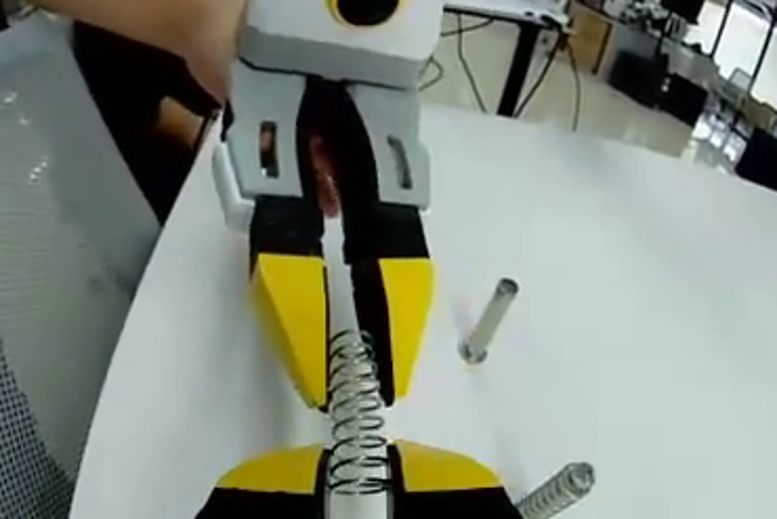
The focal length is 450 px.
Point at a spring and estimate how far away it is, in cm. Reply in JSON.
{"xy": [360, 469], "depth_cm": 11.9}
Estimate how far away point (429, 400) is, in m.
0.226
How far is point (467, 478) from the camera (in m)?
0.084
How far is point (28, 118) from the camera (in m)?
0.198
